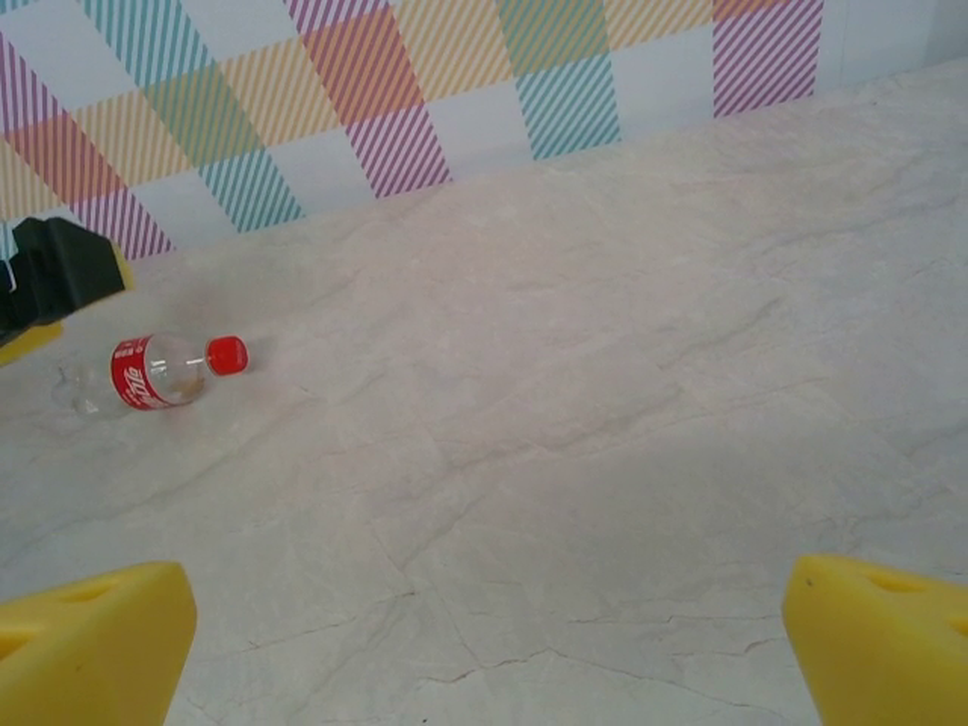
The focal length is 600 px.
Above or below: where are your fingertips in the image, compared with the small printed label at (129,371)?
Below.

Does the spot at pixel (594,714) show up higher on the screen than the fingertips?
No.

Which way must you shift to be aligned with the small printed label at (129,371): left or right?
Left.

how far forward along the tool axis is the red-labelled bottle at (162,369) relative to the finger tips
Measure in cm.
About 32.0 cm.

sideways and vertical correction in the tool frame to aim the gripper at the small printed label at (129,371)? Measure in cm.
25.4 cm to the left / 12.0 cm down.

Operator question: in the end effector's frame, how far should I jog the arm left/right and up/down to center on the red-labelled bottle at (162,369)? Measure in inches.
9.2 in to the left / 4.8 in down.

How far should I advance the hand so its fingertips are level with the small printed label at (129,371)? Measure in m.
About 0.311 m.

